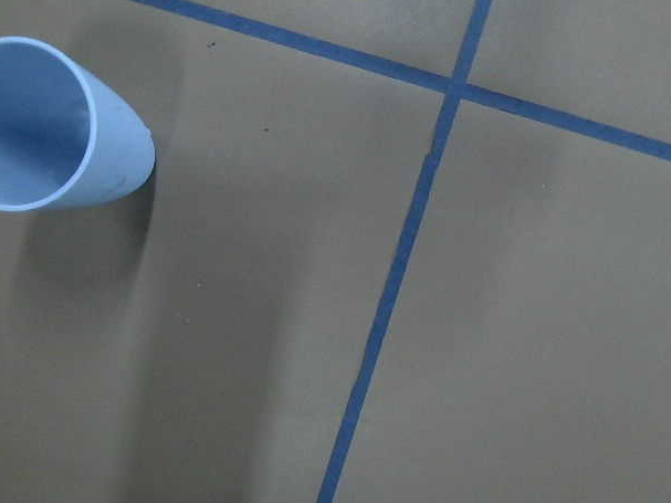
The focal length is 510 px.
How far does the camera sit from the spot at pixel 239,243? Around 33.6 centimetres
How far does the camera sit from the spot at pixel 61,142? Around 32.1 centimetres
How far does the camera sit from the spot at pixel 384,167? Around 33.1 centimetres
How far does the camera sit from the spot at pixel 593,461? Around 33.8 centimetres
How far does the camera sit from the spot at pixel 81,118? Around 32.3 centimetres
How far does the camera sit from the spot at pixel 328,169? Around 33.2 centimetres
